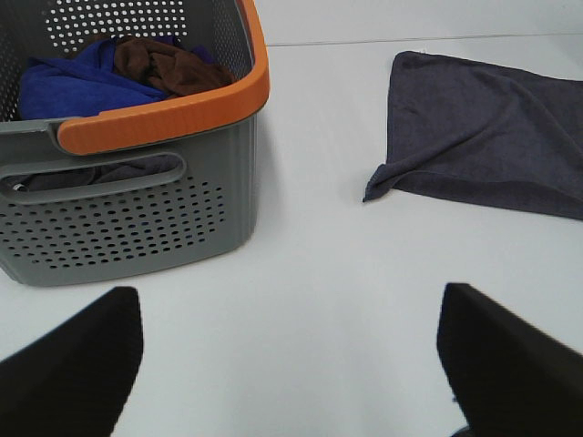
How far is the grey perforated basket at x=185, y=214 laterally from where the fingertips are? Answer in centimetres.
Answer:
left 8 cm
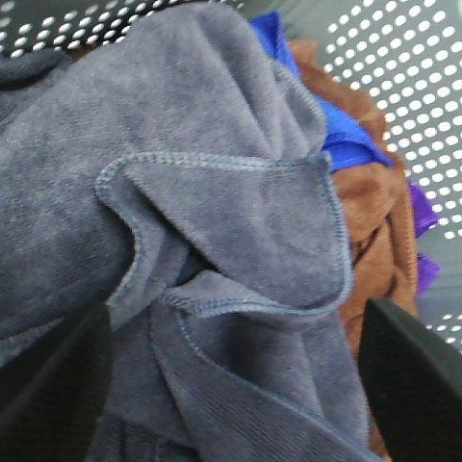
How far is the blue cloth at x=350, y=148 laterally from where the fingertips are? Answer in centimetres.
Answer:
right 6 cm
